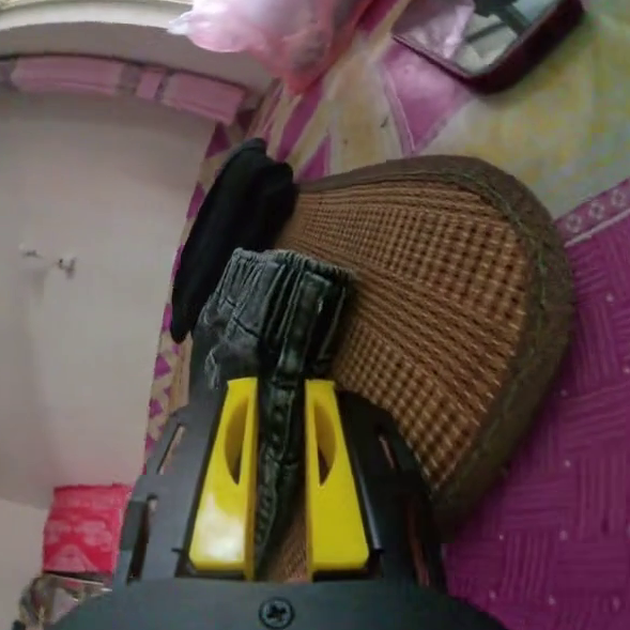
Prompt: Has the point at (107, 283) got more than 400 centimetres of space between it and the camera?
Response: no

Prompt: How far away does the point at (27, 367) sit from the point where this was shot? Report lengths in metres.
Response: about 1.789 metres

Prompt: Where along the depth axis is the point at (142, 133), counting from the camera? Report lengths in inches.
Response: about 63.4 inches

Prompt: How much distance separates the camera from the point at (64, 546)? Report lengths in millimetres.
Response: about 1733 millimetres

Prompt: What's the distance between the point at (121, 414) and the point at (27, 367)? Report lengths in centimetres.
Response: about 95.0 centimetres

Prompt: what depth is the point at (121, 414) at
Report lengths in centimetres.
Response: about 225.9 centimetres

